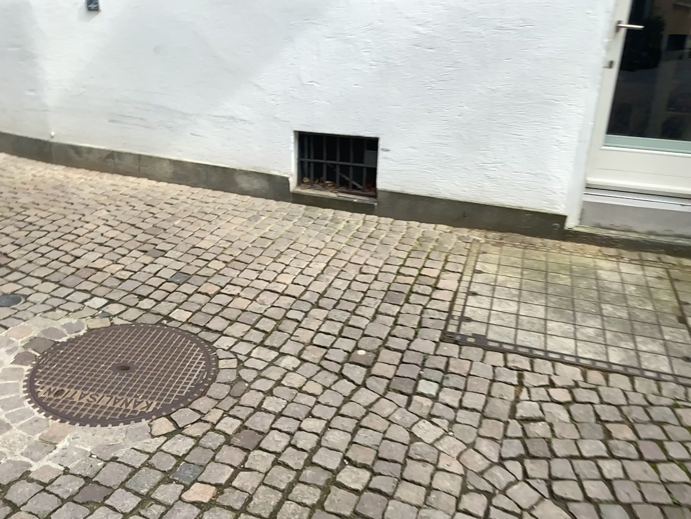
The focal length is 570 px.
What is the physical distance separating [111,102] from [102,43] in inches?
16.5

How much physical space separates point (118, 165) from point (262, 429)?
10.1 feet

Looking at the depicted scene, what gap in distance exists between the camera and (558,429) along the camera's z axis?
213cm

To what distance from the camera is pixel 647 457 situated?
2014mm

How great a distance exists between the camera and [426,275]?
3189 mm

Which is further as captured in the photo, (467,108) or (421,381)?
(467,108)

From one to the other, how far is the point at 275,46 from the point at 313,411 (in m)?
2.53

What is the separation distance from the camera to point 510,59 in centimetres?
333

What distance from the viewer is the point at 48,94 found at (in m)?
4.50

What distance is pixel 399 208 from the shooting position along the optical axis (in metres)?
3.87

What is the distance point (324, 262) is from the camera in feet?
10.9

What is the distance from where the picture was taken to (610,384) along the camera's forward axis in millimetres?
2361

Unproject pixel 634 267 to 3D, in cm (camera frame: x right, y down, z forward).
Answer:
(168, 4, 327)

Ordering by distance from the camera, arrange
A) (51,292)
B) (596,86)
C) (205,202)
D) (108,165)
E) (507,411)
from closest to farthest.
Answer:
1. (507,411)
2. (51,292)
3. (596,86)
4. (205,202)
5. (108,165)

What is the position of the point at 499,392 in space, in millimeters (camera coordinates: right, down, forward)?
(647, 534, 2328)

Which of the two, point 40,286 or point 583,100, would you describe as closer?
point 40,286

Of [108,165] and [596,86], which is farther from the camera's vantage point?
[108,165]

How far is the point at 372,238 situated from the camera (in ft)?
11.8

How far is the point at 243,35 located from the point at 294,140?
29.8 inches

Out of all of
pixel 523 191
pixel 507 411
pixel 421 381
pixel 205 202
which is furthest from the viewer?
pixel 205 202

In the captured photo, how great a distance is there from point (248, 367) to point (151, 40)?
271 cm

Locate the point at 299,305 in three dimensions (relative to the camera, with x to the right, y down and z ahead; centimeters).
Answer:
(-20, 23, 292)

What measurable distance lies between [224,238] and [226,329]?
983mm
